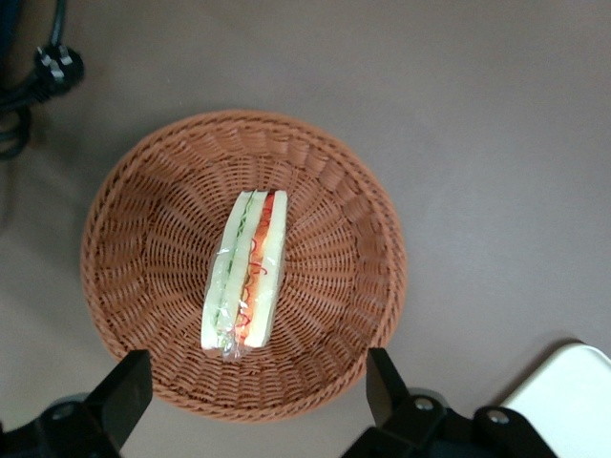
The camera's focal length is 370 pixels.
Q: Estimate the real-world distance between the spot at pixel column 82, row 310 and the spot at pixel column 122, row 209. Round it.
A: about 6 in
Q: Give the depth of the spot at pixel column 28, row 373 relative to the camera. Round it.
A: about 16 in
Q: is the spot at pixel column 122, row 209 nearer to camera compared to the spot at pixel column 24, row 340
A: yep
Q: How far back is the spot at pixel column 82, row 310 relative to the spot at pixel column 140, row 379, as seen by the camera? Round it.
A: about 10 in
